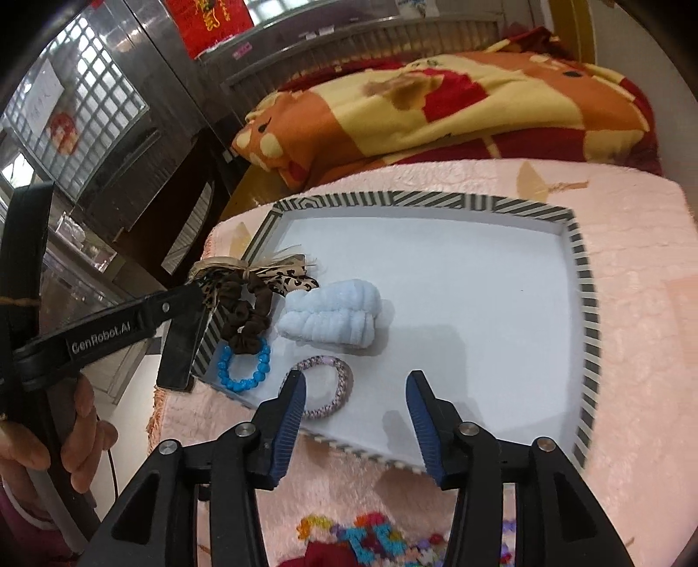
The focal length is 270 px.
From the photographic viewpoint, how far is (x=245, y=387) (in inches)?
9.03

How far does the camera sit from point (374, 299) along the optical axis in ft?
0.664

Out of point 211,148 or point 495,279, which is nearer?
point 495,279

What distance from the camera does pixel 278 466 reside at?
7.0cm

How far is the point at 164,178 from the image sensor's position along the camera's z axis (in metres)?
0.595

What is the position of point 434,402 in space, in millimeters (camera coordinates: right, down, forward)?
(30, 34, 91)

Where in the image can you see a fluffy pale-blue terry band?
[331,316]

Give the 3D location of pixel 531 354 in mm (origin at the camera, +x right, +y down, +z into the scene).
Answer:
(135, 35, 168)

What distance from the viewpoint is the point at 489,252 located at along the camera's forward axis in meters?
0.218

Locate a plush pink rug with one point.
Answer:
[632,349]

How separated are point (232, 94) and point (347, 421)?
0.668 m

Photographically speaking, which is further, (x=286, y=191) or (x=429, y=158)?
(x=286, y=191)

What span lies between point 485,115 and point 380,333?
265mm

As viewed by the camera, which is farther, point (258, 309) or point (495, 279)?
point (258, 309)

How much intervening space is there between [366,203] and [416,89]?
159 millimetres

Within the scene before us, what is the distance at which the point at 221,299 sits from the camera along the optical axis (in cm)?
23.7

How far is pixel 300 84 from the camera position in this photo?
0.396 metres

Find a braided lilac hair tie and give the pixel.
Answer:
(324, 391)

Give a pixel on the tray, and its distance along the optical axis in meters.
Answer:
[579,305], 0.154 meters

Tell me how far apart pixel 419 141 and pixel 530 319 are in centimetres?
22.5

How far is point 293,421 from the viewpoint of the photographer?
0.095m
